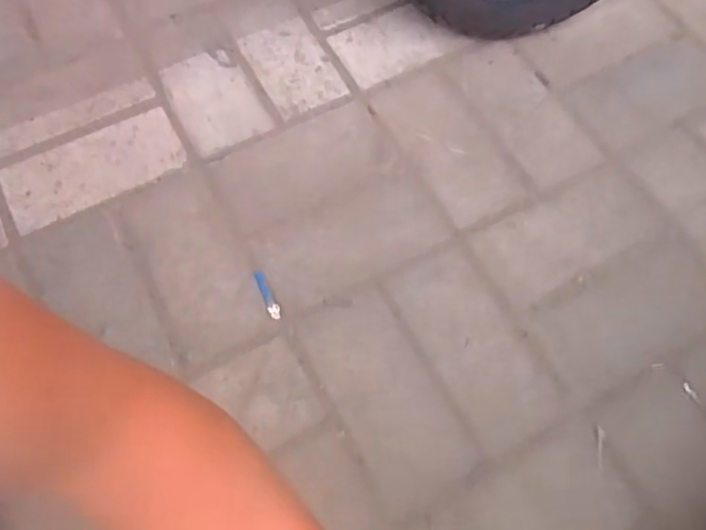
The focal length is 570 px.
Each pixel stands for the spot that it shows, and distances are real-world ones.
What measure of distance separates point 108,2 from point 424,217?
0.473 meters

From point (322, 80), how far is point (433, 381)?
360mm

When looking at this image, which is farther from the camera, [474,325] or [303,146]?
[303,146]

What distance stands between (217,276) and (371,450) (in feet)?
0.715

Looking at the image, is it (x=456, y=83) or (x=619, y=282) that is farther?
(x=456, y=83)

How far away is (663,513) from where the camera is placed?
488mm

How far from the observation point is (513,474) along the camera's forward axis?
0.497 meters

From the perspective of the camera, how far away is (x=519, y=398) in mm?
531

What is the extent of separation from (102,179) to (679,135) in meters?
0.615

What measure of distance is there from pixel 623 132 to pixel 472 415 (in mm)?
348

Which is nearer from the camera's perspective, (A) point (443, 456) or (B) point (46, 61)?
(A) point (443, 456)

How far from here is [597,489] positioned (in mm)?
494

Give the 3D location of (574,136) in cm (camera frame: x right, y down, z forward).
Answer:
(24.2, -14.0, 63.9)

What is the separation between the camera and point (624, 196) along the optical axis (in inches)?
23.63

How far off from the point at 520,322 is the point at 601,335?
76 mm

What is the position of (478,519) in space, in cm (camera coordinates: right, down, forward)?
(10.4, 21.1, 48.0)

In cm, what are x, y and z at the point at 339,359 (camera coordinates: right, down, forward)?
(-1.3, 8.7, 52.8)

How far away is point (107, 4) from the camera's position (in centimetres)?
68.4

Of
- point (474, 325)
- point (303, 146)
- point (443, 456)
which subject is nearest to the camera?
point (443, 456)

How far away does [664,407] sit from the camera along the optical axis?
0.529 meters

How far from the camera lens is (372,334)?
0.540 m

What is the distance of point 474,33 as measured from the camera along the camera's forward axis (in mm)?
663

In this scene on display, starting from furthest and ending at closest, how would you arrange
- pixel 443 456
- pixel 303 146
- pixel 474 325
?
pixel 303 146
pixel 474 325
pixel 443 456
